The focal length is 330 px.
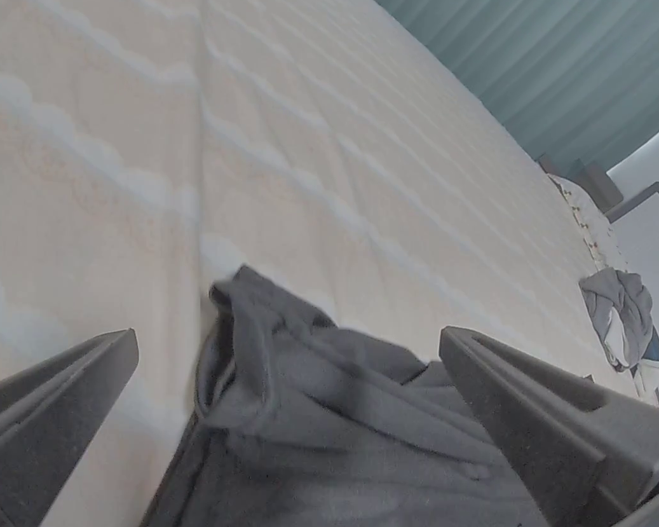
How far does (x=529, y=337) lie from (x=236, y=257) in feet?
1.130

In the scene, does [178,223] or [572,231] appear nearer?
[178,223]

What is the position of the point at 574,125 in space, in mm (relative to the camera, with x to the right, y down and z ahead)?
(1361, -651, 1476)

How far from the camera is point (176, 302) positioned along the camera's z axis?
12.1 cm

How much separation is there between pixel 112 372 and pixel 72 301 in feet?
0.117

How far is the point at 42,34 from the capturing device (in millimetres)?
110

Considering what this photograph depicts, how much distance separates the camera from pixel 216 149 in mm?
168

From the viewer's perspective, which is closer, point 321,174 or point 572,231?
point 321,174

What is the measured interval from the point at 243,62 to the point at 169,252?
0.183m

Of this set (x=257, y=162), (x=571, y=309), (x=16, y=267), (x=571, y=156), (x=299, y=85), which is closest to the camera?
(x=16, y=267)

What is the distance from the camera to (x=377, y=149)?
0.298 meters

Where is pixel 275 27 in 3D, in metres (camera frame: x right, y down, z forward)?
(-0.053, -0.248, 0.288)

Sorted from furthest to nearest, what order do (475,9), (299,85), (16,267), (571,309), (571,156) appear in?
(571,156) → (475,9) → (571,309) → (299,85) → (16,267)

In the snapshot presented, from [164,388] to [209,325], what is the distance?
31 millimetres

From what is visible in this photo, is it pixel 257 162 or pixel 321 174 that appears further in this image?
pixel 321 174

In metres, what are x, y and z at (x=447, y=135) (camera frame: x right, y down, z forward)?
(0.194, -0.195, 0.490)

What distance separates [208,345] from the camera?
12.2 cm

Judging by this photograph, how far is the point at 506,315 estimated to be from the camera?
1.076ft

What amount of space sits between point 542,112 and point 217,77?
1.846 m

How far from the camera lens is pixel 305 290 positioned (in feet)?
0.563

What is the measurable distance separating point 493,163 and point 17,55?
2.392ft

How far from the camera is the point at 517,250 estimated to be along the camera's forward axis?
0.455 metres

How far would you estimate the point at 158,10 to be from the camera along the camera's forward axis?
0.589ft
